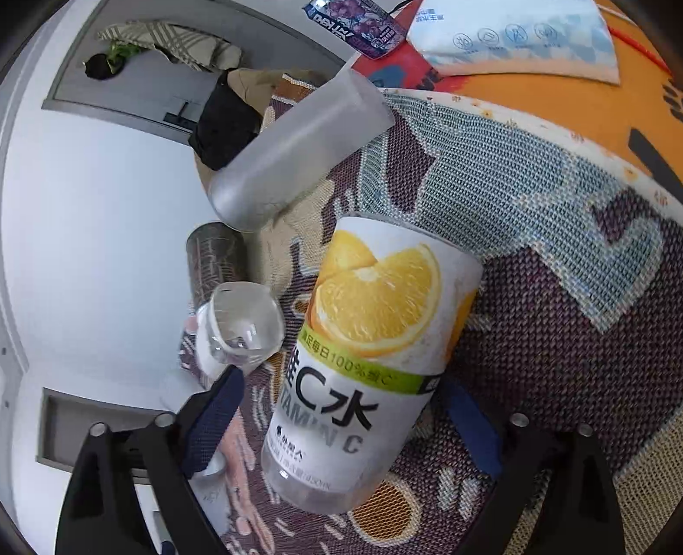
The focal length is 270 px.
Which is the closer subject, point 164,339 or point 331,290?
point 331,290

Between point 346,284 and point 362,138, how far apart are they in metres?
0.16

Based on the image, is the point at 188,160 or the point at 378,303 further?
the point at 188,160

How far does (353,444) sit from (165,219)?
176.4 centimetres

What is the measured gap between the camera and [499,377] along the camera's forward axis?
9.2cm

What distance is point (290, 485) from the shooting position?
0.09 m

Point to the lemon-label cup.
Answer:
(375,341)

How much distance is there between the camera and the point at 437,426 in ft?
0.35

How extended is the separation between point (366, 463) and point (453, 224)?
11.8 centimetres

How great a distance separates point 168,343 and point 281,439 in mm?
2324

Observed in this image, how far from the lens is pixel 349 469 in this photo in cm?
8.1

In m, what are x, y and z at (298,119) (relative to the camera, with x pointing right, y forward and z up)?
(-0.034, 0.188, 0.129)

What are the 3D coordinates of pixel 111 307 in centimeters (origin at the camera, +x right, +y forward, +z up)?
(-172.4, 143.1, -19.6)

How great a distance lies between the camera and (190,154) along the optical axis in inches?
49.08

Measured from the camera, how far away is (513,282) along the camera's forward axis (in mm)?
98

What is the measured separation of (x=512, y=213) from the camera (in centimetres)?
10.2

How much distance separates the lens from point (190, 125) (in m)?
1.14

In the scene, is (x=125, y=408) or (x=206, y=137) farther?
(x=125, y=408)
